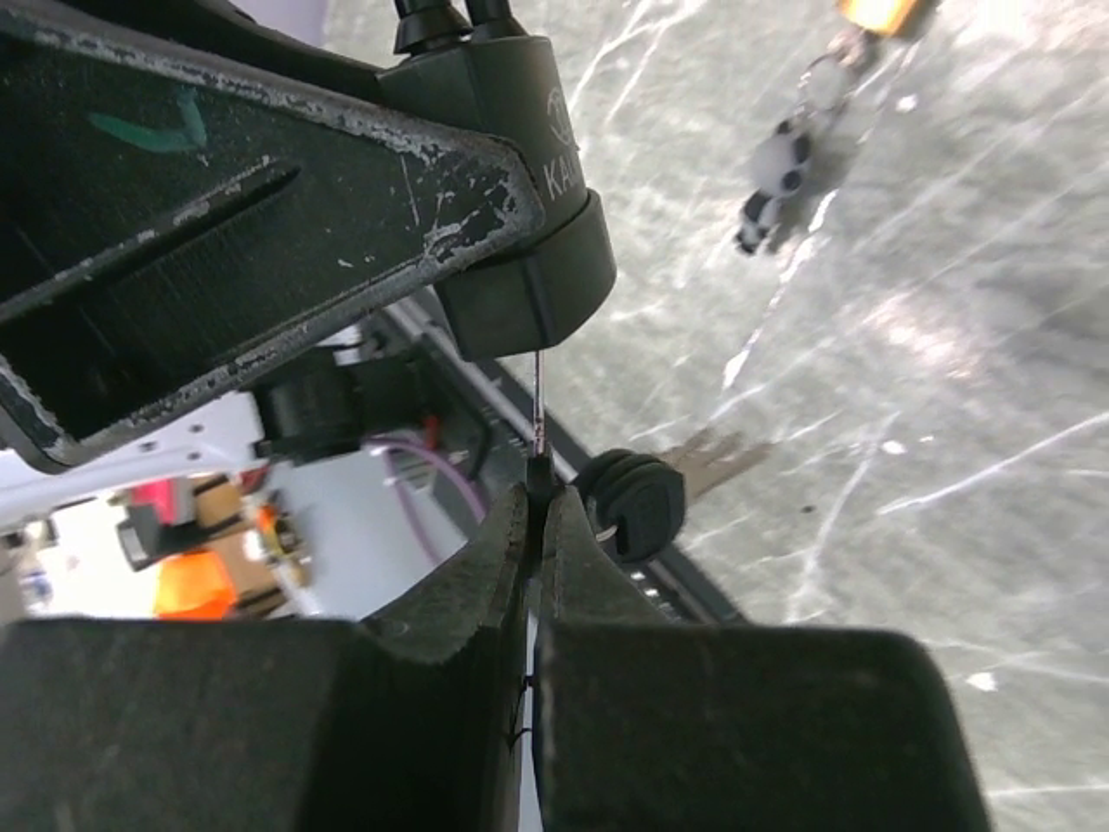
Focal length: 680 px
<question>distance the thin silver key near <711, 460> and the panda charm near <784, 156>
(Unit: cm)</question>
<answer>16.2 centimeters.</answer>
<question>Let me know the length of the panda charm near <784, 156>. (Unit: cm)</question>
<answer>6.1 centimeters.</answer>
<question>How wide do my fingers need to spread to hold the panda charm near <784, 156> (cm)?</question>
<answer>2.0 centimeters.</answer>
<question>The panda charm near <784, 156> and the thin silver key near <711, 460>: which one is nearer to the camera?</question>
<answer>The panda charm.</answer>
